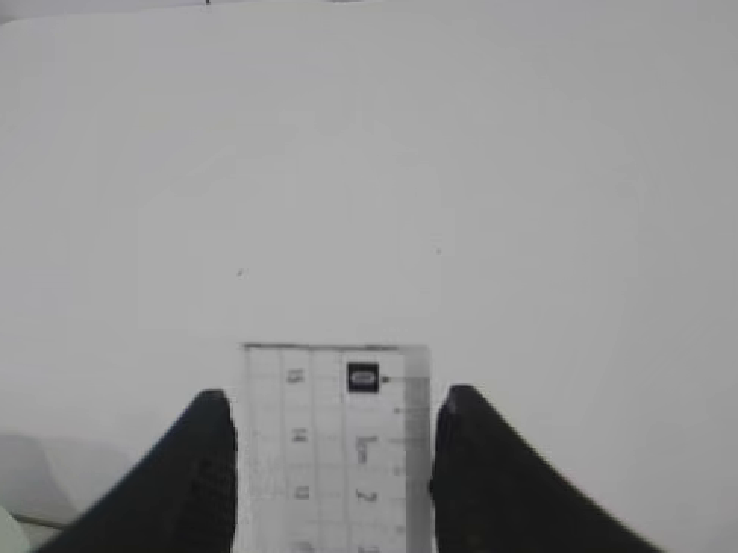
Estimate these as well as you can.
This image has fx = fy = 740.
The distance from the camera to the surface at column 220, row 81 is 65.8 centimetres.
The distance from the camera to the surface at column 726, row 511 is 28.4 centimetres.
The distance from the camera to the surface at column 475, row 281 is 40.1 centimetres.
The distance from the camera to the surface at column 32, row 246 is 50.4 centimetres.
